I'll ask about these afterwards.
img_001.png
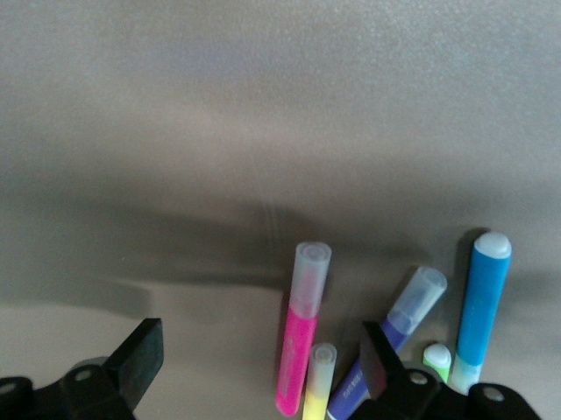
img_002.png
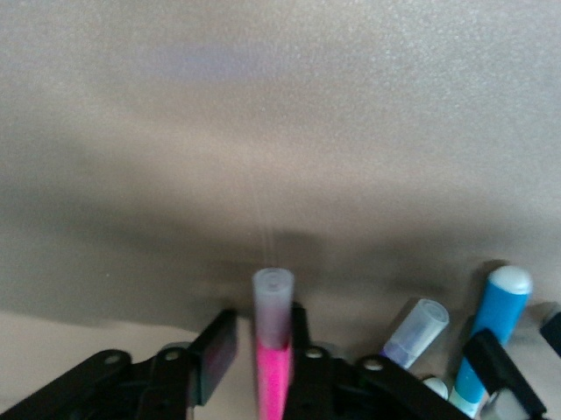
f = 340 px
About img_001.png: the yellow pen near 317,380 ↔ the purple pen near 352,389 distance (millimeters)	24
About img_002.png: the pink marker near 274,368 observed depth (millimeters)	147
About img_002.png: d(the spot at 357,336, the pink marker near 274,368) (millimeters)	46
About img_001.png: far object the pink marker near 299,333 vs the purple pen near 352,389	purple pen
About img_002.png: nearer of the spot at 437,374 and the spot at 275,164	spot at 275,164
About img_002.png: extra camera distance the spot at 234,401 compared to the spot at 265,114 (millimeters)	86
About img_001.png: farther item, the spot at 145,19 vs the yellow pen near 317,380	yellow pen near 317,380
